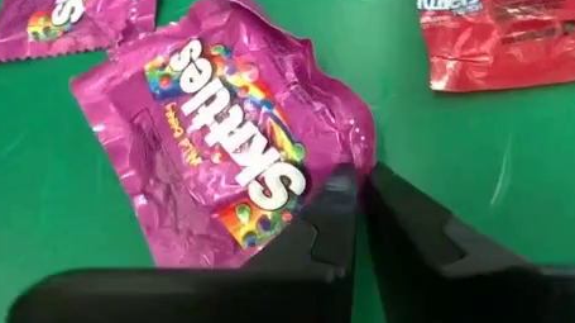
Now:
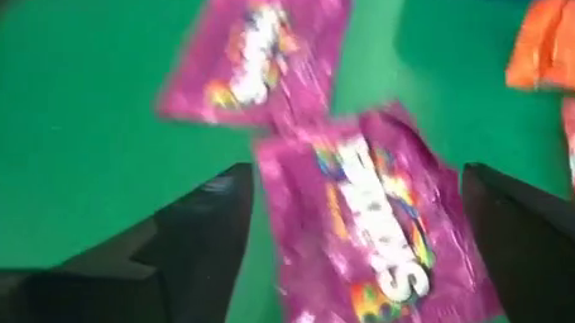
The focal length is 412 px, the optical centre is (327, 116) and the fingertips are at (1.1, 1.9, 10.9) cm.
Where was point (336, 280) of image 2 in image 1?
[201, 211]
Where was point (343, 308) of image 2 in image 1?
[217, 238]
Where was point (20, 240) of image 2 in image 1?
out of view
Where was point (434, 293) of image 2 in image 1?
[312, 186]
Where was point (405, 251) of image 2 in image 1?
[268, 153]
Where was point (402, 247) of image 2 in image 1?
[264, 150]
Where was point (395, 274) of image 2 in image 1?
[264, 181]
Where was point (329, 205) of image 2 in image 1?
[170, 130]
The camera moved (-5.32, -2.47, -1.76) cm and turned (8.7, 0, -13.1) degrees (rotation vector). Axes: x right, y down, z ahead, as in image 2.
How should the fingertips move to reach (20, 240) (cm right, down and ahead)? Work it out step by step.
In image 1: out of view, so can't triangulate
Estimated depth ~ 15.0 cm
Right of the camera = (x - centre x) * depth / focal length = (20 - 327) * 15.0 / 412 = -11.2 cm
Down from the camera = (y - centre y) * depth / focal length = (240 - 116) * 15.0 / 412 = 4.5 cm
Offset = (right, down, depth) - fingertips = (-11.2, 4.5, 15.0) - (1.1, 1.9, 10.9) = (-12.3, 2.6, 4.1) cm
Between the fingers? no
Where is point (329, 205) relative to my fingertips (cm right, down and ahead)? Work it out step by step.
In image 1: (170, 130)
Lens distortion: small
Without the rotation = (170, 130) rotated by (-8.7, 0, 13.1) degrees = (162, 156)
Shift in x = 162 - 329 = -167 px
Pixels from centre = 162 - 327 = -165 px
Depth = (focal length * move right - pixels from centre * move ahead) / shift = (412 * (-5.32) - (-165) * (-1.76)) / (-167) = (-2191.84 - 290.4) / (-167) = -2482.24 / (-167) = 14.9 cm
Right of the camera = (x - centre x) * depth / focal length = (329 - 327) * 14.9 / 412 = 0.1 cm
Down from the camera = (y - centre y) * depth / focal length = (205 - 116) * 14.9 / 412 = 3.2 cm
Offset = (right, down, depth) - fingertips = (0.1, 3.2, 14.9) - (1.1, 1.9, 10.9) = (-1.0, 1.3, 4.0) cm
Between the fingers? no
